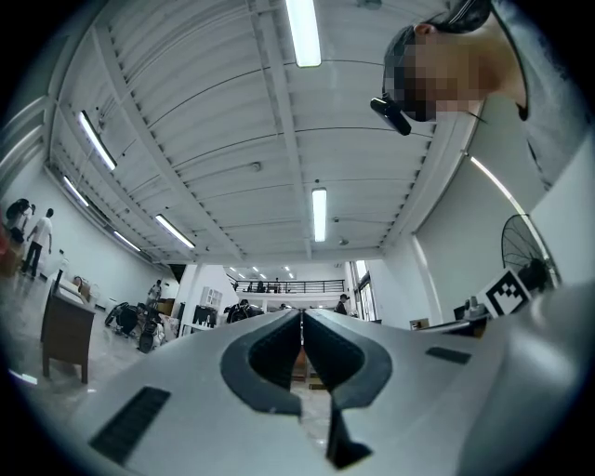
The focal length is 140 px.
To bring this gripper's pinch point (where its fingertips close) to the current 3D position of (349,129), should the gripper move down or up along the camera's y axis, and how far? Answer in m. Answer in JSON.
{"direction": "up", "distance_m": 1.319}

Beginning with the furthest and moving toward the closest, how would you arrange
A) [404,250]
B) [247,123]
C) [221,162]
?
[404,250] → [221,162] → [247,123]

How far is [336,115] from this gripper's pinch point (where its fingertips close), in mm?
1815

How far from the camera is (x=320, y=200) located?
5.905 ft

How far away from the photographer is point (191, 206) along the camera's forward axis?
2072mm

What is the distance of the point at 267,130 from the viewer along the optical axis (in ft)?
4.41

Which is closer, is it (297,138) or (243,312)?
(297,138)

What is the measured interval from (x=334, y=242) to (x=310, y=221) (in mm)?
931

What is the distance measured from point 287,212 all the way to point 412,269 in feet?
8.59

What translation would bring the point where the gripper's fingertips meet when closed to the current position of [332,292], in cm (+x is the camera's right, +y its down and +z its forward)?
(151.1, 246.9, 621.3)

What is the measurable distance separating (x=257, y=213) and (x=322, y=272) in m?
5.07

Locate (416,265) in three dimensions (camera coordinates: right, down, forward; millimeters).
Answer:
(2136, 476, 2104)

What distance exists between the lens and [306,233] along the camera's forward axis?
2.72 m

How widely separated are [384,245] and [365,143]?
8.428ft

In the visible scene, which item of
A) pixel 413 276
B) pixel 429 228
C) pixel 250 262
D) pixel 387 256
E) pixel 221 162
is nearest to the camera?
pixel 221 162

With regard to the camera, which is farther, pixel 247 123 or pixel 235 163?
pixel 235 163

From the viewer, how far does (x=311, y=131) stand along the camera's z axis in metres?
1.36

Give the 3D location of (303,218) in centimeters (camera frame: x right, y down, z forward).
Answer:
(5.4, -35.6, 238.8)

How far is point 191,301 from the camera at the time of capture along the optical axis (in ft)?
10.75

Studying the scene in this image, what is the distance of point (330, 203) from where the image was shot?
2.28 meters

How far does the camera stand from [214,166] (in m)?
1.68

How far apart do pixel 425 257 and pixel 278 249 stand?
3283 mm

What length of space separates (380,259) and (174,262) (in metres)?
6.83

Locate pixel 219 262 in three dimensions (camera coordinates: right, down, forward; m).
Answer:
(-2.402, 0.691, 3.800)

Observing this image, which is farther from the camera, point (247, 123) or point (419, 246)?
point (419, 246)

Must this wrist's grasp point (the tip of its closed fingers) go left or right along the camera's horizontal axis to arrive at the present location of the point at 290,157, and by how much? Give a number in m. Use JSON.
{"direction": "left", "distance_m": 0.122}

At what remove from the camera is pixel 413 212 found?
218.3 centimetres
